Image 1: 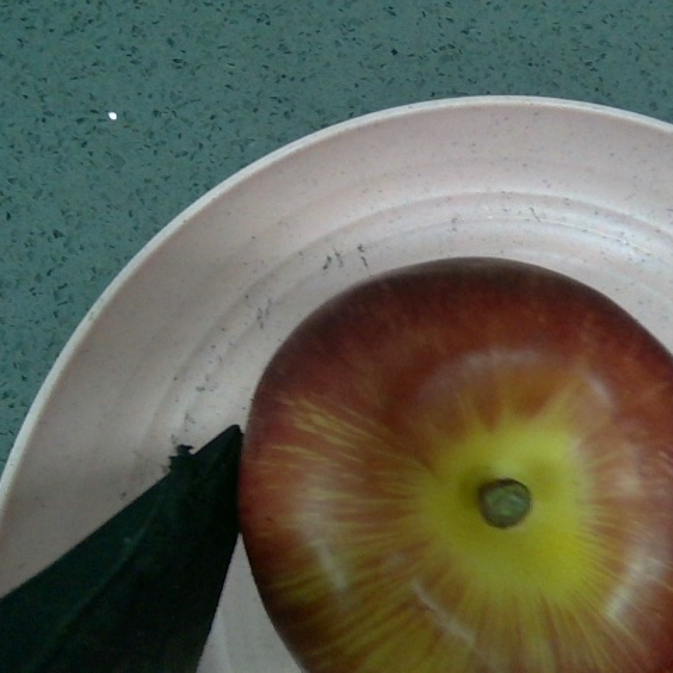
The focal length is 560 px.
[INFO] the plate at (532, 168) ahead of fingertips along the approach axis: 0.075 meters.
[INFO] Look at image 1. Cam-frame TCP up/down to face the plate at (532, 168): Up.
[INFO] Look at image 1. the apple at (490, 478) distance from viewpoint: 0.070 meters.
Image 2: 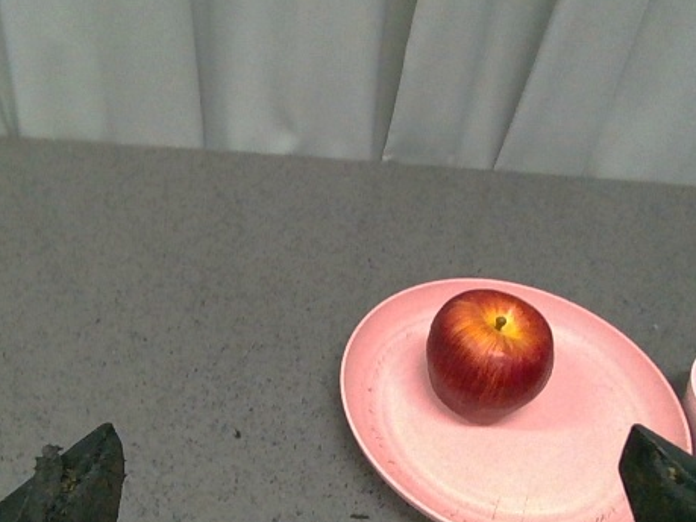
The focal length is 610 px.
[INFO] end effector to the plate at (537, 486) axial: 0.199 meters.
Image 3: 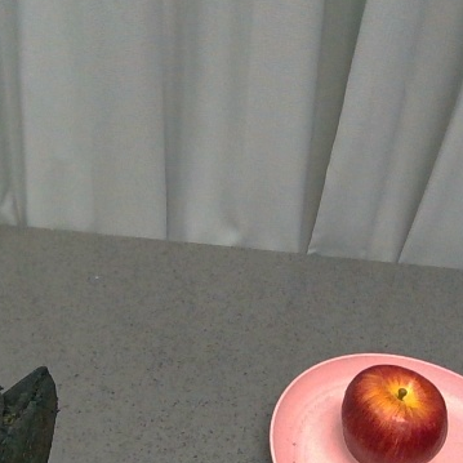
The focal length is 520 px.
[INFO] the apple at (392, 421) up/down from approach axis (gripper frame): 0.202 meters down.
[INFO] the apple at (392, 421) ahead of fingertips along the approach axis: 0.196 meters.
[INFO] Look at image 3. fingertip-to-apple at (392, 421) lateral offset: 0.118 meters right.
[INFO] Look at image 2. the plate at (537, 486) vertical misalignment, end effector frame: 0.202 meters down.
